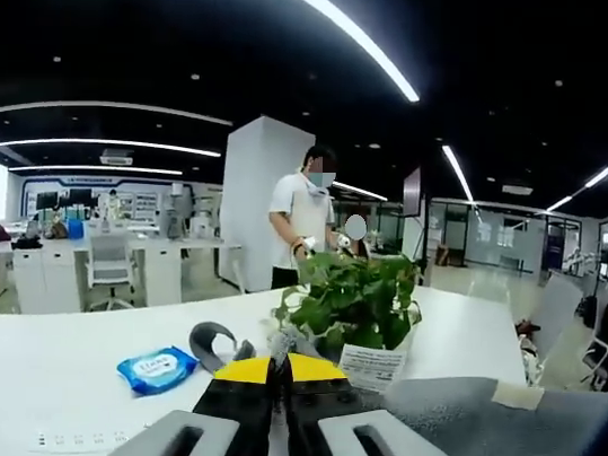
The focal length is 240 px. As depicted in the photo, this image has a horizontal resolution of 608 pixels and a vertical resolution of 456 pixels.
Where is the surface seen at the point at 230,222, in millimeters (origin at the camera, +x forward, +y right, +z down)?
(3457, -1089, -84)

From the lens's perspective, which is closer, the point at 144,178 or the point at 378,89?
the point at 378,89

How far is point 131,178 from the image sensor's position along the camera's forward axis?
4.78 m

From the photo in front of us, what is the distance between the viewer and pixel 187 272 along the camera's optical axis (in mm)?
3747

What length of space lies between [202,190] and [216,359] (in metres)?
5.82

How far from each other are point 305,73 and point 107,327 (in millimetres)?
2821

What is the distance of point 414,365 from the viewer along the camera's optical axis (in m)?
0.54

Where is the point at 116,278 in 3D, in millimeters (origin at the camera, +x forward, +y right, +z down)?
(1795, -1843, 461)

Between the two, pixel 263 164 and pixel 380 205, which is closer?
pixel 263 164

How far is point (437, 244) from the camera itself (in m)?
6.47

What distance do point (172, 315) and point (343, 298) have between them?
2.024ft

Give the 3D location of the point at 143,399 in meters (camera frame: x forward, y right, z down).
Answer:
(0.300, -0.313, 0.332)

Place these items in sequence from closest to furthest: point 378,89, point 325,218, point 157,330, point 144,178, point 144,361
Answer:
point 144,361
point 157,330
point 325,218
point 378,89
point 144,178

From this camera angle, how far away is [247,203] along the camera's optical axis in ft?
10.41

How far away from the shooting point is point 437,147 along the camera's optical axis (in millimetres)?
3574

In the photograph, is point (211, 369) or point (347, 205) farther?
point (347, 205)

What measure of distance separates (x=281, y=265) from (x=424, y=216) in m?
1.22

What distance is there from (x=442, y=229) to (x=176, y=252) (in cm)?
696.6

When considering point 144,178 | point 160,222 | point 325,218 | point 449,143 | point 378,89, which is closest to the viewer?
point 325,218

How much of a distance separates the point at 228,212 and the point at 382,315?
3348 mm

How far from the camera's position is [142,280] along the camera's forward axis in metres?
2.14

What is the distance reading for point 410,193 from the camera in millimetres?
1806

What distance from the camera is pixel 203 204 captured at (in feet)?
18.29
